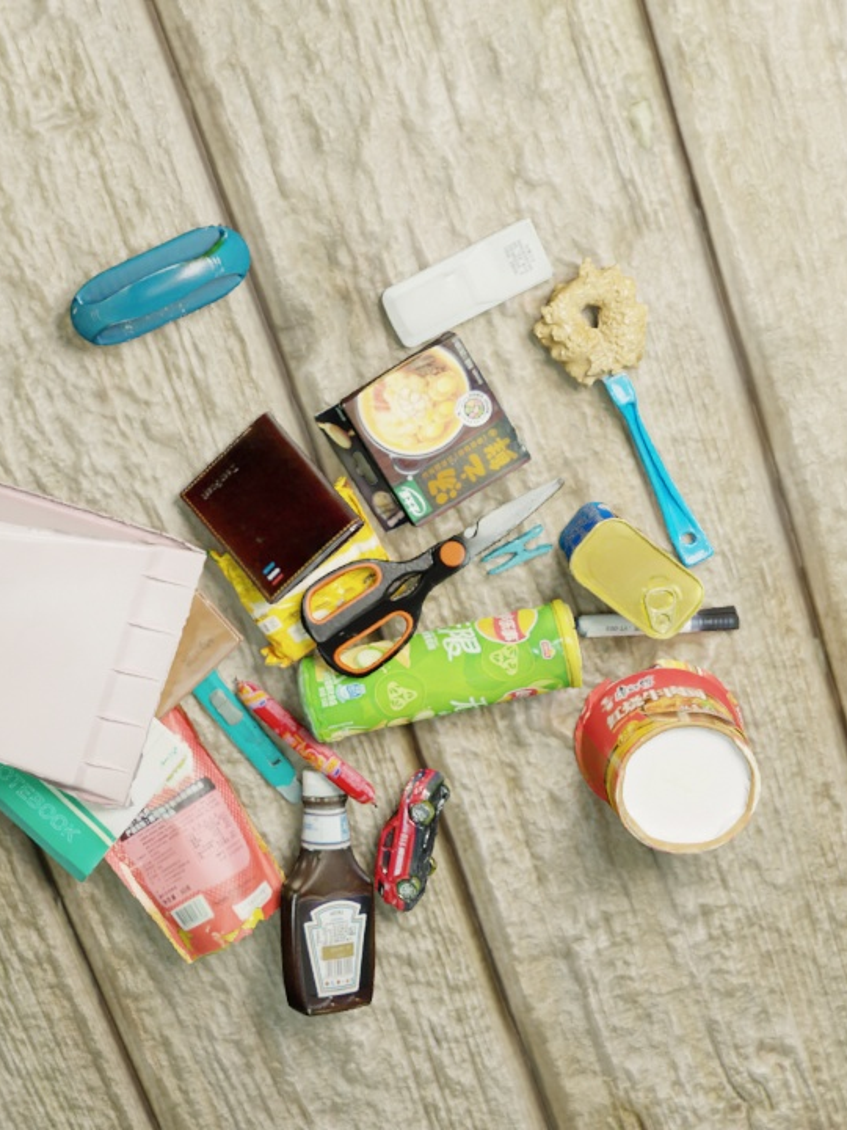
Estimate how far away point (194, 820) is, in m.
1.141
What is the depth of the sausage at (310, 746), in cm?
115.4
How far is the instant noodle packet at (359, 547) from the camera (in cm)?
112.9
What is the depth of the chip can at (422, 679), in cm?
113.1
